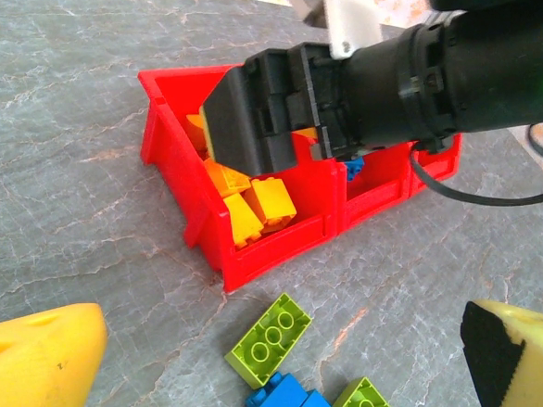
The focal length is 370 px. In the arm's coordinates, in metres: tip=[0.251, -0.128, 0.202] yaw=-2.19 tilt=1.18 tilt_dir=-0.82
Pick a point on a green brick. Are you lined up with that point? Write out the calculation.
Green brick: at (359, 393)
Where the gripper would land if it went straight down: below the picture
Gap right in the picture ≈ 0.142 m
Gap up in the picture ≈ 0.019 m
Picture right, in the arm's axes = (cos(yaw), sin(yaw)) = (cos(-2.19), sin(-2.19)) = (-0.580, -0.814)
Picture up, in the arm's axes = (-sin(yaw), cos(yaw)) = (0.814, -0.580)
Move = gap right × picture right + gap up × picture up = 0.142 × (-0.580, -0.814) + 0.019 × (0.814, -0.580) = (-0.067, -0.127) m
New position = tip + move = (0.251, -0.128) + (-0.067, -0.127) = (0.184, -0.255) m
Distance to move = √((-0.067)² + (-0.127)²) = 0.144 m
Lined up (within 0.02 m)? 0.144 ≥ 0.02, so no
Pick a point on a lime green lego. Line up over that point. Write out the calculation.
Lime green lego: at (257, 356)
Where the gripper would land if it went straight down: below the picture
Gap right in the picture ≈ 0.059 m
Gap up in the picture ≈ 0.037 m
Picture right, in the arm's axes = (cos(yaw), sin(yaw)) = (cos(-2.19), sin(-2.19)) = (-0.580, -0.814)
Picture up, in the arm's axes = (-sin(yaw), cos(yaw)) = (0.814, -0.580)
Move = gap right × picture right + gap up × picture up = 0.059 × (-0.580, -0.814) + 0.037 × (0.814, -0.580) = (-0.004, -0.069) m
New position = tip + move = (0.251, -0.128) + (-0.004, -0.069) = (0.247, -0.197) m
Distance to move = √((-0.004)² + (-0.069)²) = 0.069 m
Lined up to begin with (within 0.02 m)? 0.069 ≥ 0.02, so no
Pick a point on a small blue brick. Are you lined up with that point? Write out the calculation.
Small blue brick: at (282, 392)
Where the gripper would land if it went straight down: below the picture
Gap right in the picture ≈ 0.072 m
Gap up in the picture ≈ 0.013 m
Picture right, in the arm's axes = (cos(yaw), sin(yaw)) = (cos(-2.19), sin(-2.19)) = (-0.580, -0.814)
Picture up, in the arm's axes = (-sin(yaw), cos(yaw)) = (0.814, -0.580)
Move = gap right × picture right + gap up × picture up = 0.072 × (-0.580, -0.814) + 0.013 × (0.814, -0.580) = (-0.031, -0.066) m
New position = tip + move = (0.251, -0.128) + (-0.031, -0.066) = (0.220, -0.194) m
Distance to move = √((-0.031)² + (-0.066)²) = 0.073 m
Lined up (within 0.02 m)? 0.073 ≥ 0.02, so no
